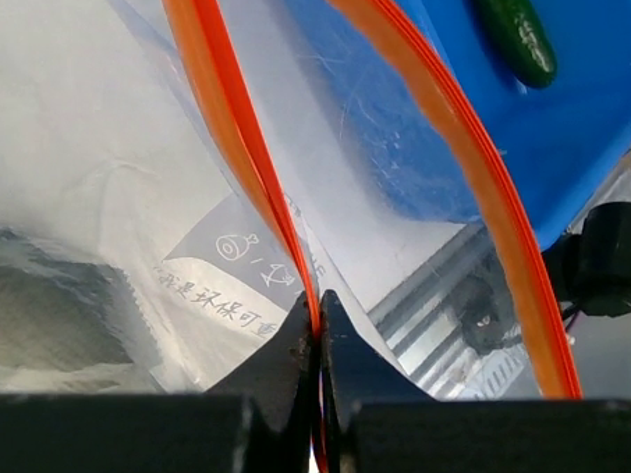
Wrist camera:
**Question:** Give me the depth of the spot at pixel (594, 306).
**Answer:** about 45.4 cm

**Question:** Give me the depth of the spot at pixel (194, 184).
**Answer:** about 35.5 cm

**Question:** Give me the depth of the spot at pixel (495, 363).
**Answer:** about 51.0 cm

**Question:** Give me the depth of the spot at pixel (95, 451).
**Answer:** about 3.2 cm

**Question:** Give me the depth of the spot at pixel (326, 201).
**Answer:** about 41.9 cm

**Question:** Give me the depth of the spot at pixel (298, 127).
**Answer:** about 41.1 cm

